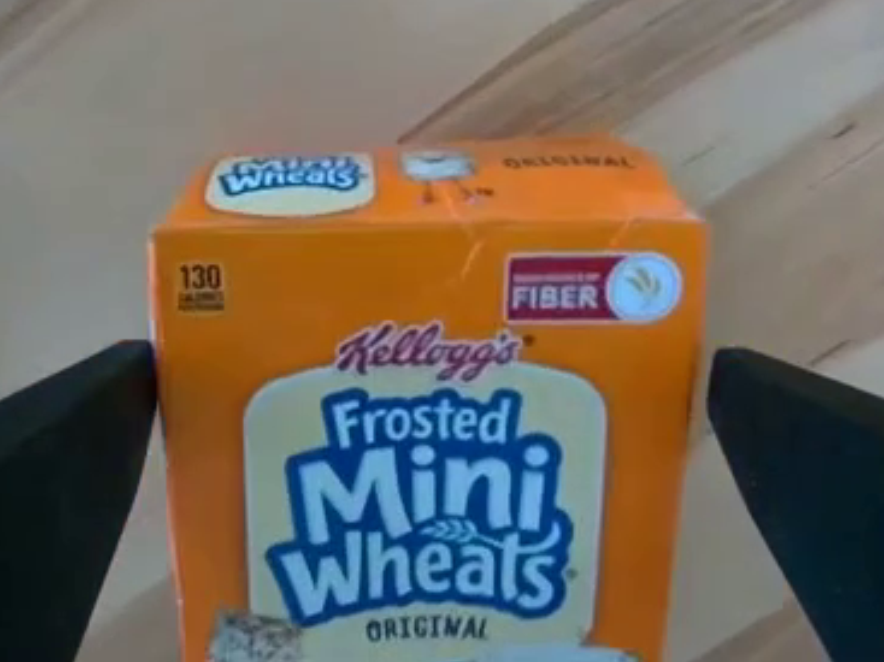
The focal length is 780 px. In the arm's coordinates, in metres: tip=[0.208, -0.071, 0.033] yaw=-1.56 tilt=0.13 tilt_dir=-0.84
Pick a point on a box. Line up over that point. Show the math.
Box: at (434, 400)
Where the gripper would land: (438, 376)
Offset right in the image ≈ -0.002 m
Offset up in the image ≈ 0.001 m
Image right, in the arm's axes = (cos(yaw), sin(yaw)) = (cos(-1.56), sin(-1.56)) = (0.011, -1.000)
Image up, in the arm's axes = (-sin(yaw), cos(yaw)) = (1.000, 0.011)
Move = offset right × image right + offset up × image up = -0.002 × (0.011, -1.000) + 0.001 × (1.000, 0.011) = (0.001, 0.002) m
New position = tip + move = (0.208, -0.071) + (0.001, 0.002) = (0.209, -0.069) m
Length of the move = √(0.001² + 0.002²) = 0.002 m
Lined up before the move (within 0.02 m)? 0.002 < 0.02, so yes
